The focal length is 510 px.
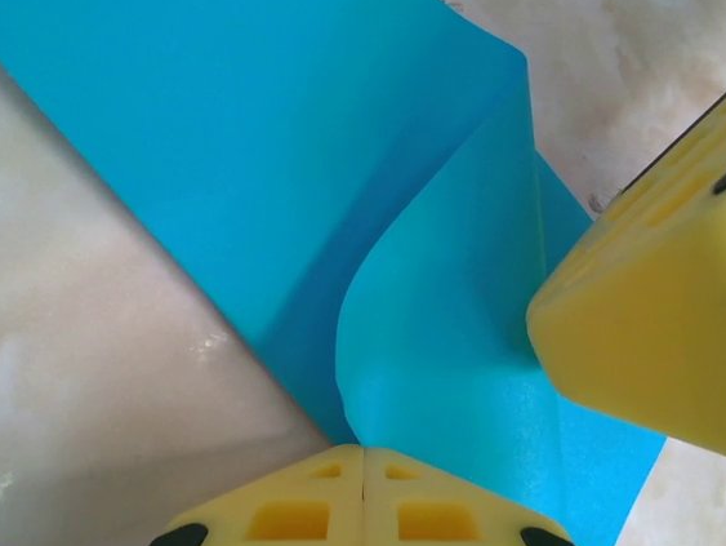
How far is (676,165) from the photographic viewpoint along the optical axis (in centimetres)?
8.4

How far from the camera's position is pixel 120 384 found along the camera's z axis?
0.275 feet

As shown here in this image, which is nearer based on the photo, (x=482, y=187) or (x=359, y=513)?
(x=359, y=513)

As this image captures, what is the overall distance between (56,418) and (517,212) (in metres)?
0.11

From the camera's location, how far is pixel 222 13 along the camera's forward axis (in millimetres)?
107

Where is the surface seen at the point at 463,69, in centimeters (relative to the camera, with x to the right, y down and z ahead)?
(2.6, -5.3, 13.4)

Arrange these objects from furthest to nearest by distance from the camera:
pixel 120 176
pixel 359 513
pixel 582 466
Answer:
1. pixel 582 466
2. pixel 120 176
3. pixel 359 513

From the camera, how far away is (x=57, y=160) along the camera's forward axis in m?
0.09

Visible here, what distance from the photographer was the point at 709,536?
0.452 ft

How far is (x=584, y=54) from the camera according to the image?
6.39 inches

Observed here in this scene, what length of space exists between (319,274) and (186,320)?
27 millimetres

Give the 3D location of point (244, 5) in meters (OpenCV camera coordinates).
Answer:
(-0.025, -0.057, 0.110)

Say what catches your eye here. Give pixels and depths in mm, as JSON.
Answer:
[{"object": "paper", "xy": [448, 360], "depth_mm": 109}]

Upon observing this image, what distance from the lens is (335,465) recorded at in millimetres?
81

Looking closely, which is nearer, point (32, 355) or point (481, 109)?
point (32, 355)

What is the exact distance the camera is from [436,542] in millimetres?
59

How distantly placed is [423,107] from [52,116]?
0.08 m

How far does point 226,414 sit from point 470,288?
6.0 cm
